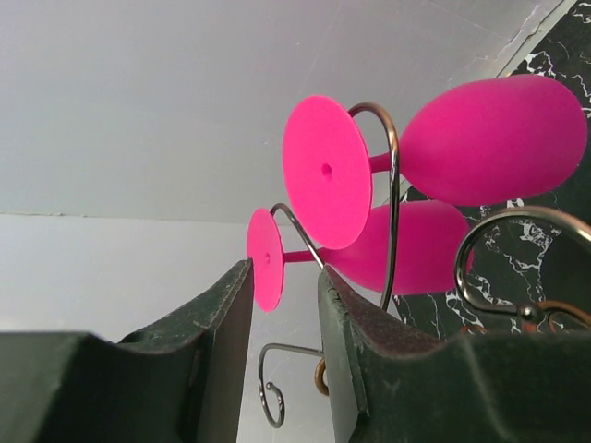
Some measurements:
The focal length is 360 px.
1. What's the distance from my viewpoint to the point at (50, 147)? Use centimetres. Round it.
About 43 cm from the camera.
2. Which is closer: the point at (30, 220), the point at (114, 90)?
The point at (114, 90), by the look of it.
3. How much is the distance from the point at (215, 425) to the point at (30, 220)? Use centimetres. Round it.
Approximately 55 cm.
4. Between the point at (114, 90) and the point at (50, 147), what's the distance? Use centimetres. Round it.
Roughly 11 cm in a straight line.
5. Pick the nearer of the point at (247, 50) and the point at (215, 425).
The nearer one is the point at (215, 425).
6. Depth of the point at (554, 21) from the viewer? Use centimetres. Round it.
41 cm, roughly.
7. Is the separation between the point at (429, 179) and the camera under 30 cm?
Yes
